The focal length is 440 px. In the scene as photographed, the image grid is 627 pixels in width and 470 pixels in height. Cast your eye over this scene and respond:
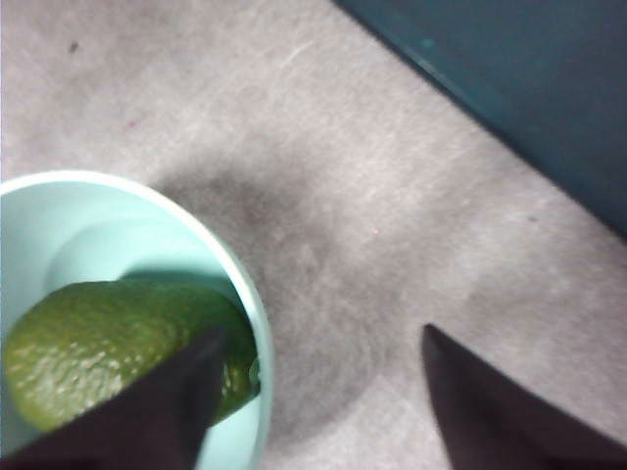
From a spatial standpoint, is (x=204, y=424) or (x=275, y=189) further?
(x=275, y=189)

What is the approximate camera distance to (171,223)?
0.522 ft

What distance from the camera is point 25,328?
0.450 ft

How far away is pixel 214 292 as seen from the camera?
15.7 cm

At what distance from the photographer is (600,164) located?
15.4 centimetres

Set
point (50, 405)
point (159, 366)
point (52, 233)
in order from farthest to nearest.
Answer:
point (52, 233) > point (50, 405) > point (159, 366)

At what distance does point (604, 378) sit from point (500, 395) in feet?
0.329

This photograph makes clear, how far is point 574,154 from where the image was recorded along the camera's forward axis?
0.155 metres

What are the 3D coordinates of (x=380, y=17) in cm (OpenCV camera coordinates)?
(2.2, -8.2, 16.7)

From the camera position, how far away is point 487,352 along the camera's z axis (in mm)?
162

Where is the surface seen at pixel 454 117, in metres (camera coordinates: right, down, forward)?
(0.050, -0.044, 0.166)

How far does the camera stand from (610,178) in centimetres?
15.3

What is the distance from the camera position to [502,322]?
0.529 ft

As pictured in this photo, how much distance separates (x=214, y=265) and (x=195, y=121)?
6.0 centimetres

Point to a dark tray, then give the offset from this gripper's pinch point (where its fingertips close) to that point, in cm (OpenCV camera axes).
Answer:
[529, 79], offset (7.3, -8.5, 3.6)

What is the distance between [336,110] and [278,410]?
0.391 ft

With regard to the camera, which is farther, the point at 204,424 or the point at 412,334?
the point at 412,334

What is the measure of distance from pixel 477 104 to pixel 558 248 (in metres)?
0.060
